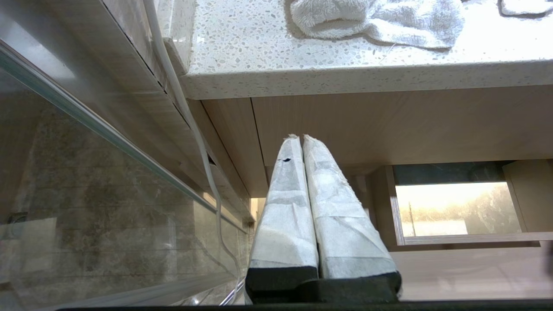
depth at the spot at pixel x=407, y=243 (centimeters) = 63
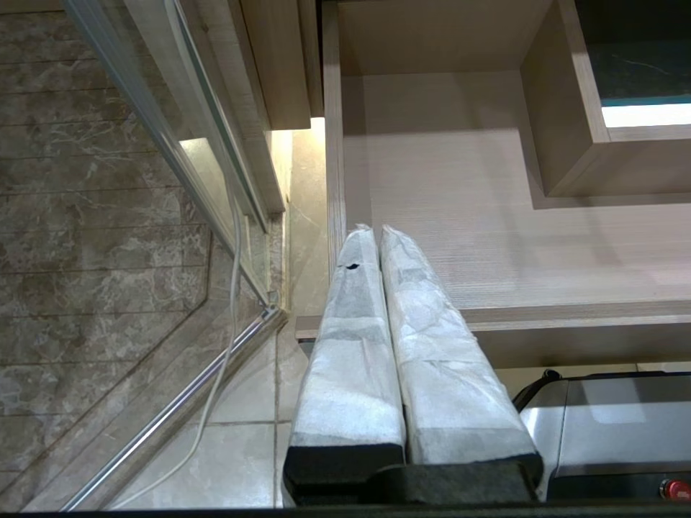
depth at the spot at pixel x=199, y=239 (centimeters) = 81
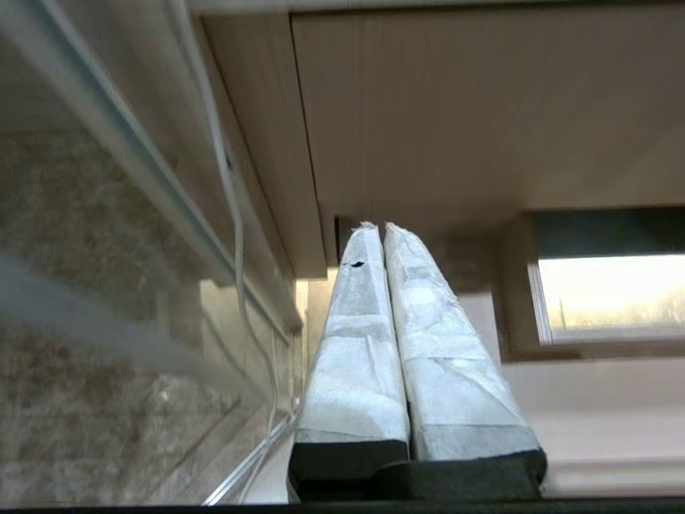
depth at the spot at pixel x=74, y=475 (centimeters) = 87
